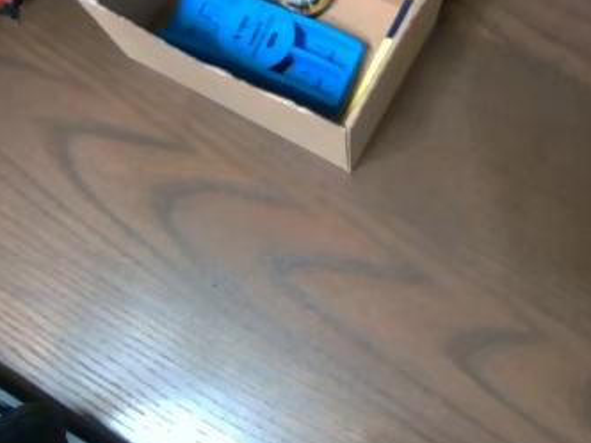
(1) Find the real distance, not the image one, between pixel x=461, y=121 and pixel x=312, y=134. (in m)
Solution: Roughly 0.124 meters.
(2) Find the real distance, not the image one, between pixel x=70, y=258 and pixel x=543, y=11. (in m)
Solution: Roughly 0.395 meters.
(3) Find the real distance, not the image one, between pixel x=137, y=276 and pixel x=538, y=305. (in m)
Solution: Roughly 0.284 meters.
(4) Pixel x=461, y=121 is how far from the camera? (in m)
Solution: Roughly 0.416 meters.
(5) Which would the camera see as farther away: pixel x=137, y=276 or pixel x=312, y=134?
Solution: Pixel x=137, y=276.
(6) Pixel x=543, y=11 — depth? (in m)
Solution: Roughly 0.422 meters.
(7) please estimate depth for pixel x=538, y=305
(in m)
Solution: Roughly 0.390 meters.
